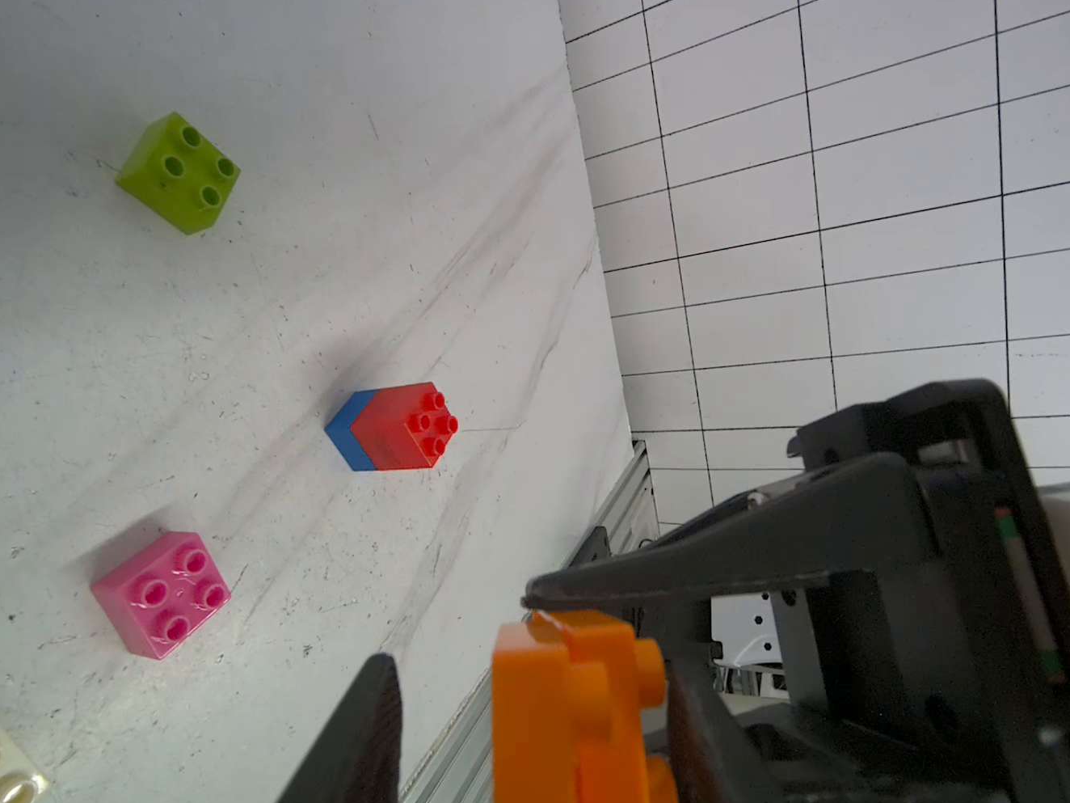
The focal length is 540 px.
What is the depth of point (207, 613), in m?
0.219
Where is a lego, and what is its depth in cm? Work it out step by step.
Position in the image: (179, 173)
Endpoints: (155, 210), (206, 139)
Size in the image = √((206 - 155)² + (210 - 139)²) = 87 px
Physical size ≈ 3.5 cm
Depth = focal length × physical size / size in the image = 540 × 3.5 / 87 = 21.7 cm
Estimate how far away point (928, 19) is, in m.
0.546
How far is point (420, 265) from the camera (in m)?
0.385
